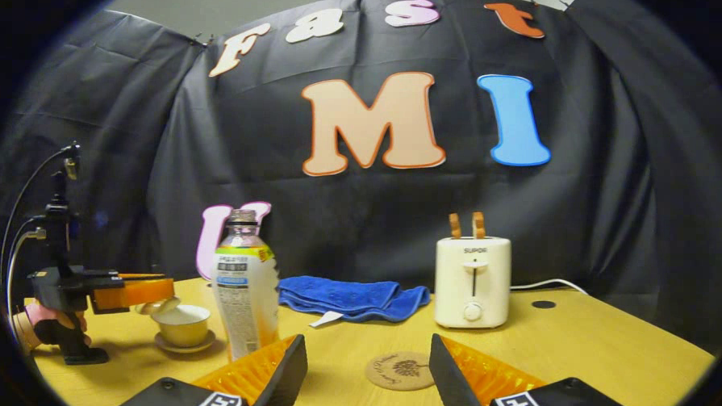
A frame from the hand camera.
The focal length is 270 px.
I want to know how far pixel 285,388 is from the camera. (Unit: centimetres)

The estimated depth of pixel 285,388 from the camera is 9 cm.

distance from pixel 405,245 to pixel 285,388? (Unit: centimetres)

distance from pixel 405,245 to pixel 285,388 is roughly 62 cm

What distance separates pixel 215,238 from the camera? (Unit: centimetres)

Seen from the camera, pixel 215,238 lies at a depth of 83 cm.

What is the distance between the camera and pixel 222,263? (Unit: centimetres)

Looking through the camera, pixel 222,263 is about 21 cm away.

By what amount is pixel 221,355 deeper than pixel 262,267? (Unit: centimetres)

With pixel 262,267 set to zero depth, pixel 221,355 sits at 6 cm.

dist pixel 222,263 to pixel 262,267? (Unit: centimetres)

Measured in 3D, the distance from pixel 222,263 to pixel 262,267 is 4 cm.

Does pixel 405,245 fall at a range of less than 41 cm from the camera?

no

I'd like to know the distance between pixel 221,355 and pixel 215,238. (Unit: centimetres)

The real-world distance between pixel 221,355 and pixel 215,238 is approximately 65 cm.

